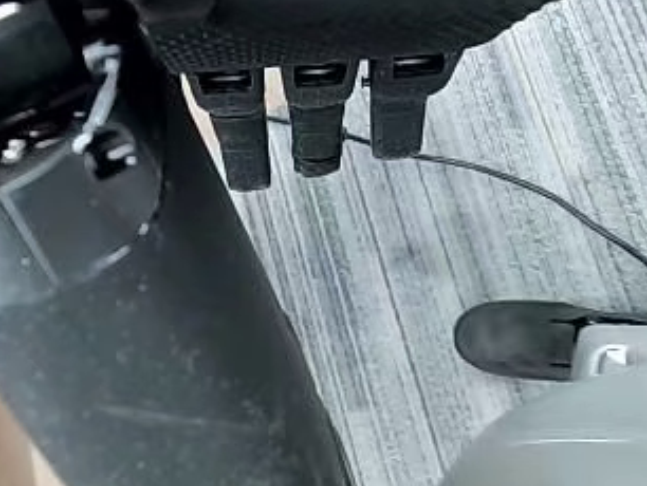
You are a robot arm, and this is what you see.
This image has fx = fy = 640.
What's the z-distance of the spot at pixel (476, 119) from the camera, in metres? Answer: 0.659 metres.
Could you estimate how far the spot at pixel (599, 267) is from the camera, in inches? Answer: 24.2 inches.
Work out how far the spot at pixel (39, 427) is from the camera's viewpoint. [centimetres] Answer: 7.4 centimetres.
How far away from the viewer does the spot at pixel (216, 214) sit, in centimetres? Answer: 7.7 centimetres.
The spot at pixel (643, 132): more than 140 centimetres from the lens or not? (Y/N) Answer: N.
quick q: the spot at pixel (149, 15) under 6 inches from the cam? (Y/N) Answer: Y.
